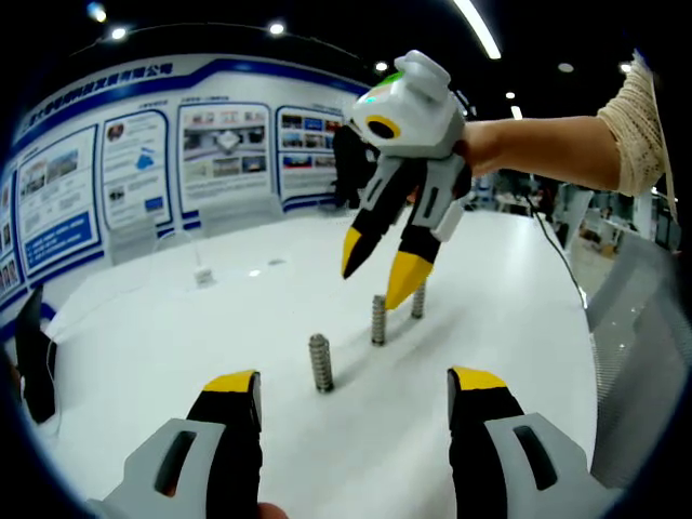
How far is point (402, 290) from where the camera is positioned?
0.170 metres

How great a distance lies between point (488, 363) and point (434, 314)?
10.8 cm

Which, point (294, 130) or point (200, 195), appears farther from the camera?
point (294, 130)

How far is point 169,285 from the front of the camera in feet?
1.272

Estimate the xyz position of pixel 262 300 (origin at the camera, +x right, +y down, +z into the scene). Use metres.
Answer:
(-0.137, 0.054, 0.337)

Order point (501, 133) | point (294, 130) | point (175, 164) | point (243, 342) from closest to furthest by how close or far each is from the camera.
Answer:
1. point (501, 133)
2. point (243, 342)
3. point (175, 164)
4. point (294, 130)

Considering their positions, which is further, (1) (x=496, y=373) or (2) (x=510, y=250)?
(2) (x=510, y=250)

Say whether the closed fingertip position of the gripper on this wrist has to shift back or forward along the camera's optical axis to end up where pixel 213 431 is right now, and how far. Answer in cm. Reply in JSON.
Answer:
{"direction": "back", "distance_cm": 6.4}

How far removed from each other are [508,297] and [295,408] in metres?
0.339

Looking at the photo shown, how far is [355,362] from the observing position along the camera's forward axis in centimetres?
21.1

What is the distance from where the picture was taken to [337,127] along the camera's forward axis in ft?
8.060

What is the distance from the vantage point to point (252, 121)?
69.23 inches

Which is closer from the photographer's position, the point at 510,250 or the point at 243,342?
the point at 243,342

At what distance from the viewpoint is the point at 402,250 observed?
0.172 metres

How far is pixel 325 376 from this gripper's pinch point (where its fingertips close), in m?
0.067

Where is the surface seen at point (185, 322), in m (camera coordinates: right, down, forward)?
(-0.241, 0.085, 0.266)

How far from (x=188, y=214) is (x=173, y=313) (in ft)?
5.926

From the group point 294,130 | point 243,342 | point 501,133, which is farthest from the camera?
point 294,130

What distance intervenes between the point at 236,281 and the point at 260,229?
58.5cm

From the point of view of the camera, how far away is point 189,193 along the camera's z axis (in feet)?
5.139

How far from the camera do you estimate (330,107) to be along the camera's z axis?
7.499 feet

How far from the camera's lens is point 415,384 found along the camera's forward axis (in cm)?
17.8

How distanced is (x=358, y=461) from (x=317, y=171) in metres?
2.640

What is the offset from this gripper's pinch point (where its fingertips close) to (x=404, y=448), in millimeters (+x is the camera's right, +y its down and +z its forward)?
(35, 70, 4)

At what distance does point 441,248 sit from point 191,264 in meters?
0.673

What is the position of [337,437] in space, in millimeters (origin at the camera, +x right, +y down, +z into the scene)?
(-9, 125, 133)

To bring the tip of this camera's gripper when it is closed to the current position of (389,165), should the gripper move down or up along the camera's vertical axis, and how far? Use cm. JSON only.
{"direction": "up", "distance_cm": 15.2}
